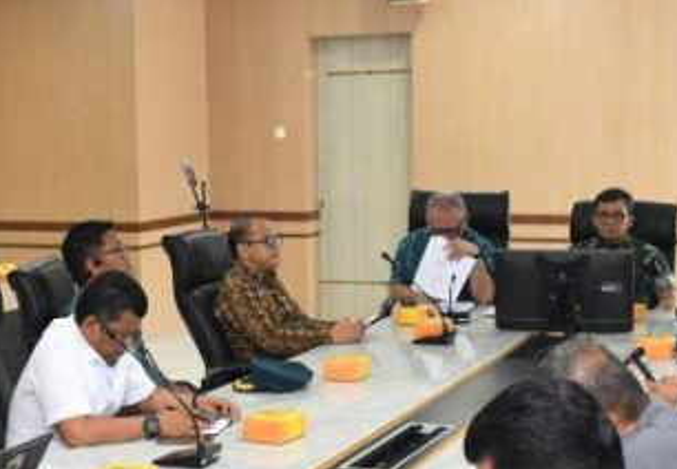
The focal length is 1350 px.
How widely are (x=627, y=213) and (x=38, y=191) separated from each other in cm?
444

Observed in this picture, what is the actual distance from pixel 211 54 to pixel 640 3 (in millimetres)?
2948

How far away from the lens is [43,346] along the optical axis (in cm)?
353

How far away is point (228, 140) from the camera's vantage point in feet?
31.1

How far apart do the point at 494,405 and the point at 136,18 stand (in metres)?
7.25

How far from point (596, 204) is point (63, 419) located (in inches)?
137

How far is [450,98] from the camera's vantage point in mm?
8921

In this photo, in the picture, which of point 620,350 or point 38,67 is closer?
point 620,350

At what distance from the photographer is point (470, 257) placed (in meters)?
5.99

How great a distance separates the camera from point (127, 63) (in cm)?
865

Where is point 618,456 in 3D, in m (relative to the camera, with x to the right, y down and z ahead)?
(0.34, 0.27, 1.67)

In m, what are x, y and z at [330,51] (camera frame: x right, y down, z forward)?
(-0.06, -1.27, 9.37)

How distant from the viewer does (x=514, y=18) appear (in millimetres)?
8714

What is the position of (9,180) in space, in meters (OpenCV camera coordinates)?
(-2.24, -0.37, 9.06)

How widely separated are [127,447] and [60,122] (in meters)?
5.81

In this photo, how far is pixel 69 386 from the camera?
134 inches

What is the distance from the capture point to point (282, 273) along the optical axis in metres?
9.45

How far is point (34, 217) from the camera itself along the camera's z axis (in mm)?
9018

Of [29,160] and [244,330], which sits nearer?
[244,330]

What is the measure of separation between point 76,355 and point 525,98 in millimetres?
5652

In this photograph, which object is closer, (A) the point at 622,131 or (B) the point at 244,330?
(B) the point at 244,330

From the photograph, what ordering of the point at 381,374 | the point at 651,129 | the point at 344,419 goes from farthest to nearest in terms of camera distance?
the point at 651,129, the point at 381,374, the point at 344,419

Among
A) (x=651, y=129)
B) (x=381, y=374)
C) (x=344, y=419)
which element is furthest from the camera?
(x=651, y=129)
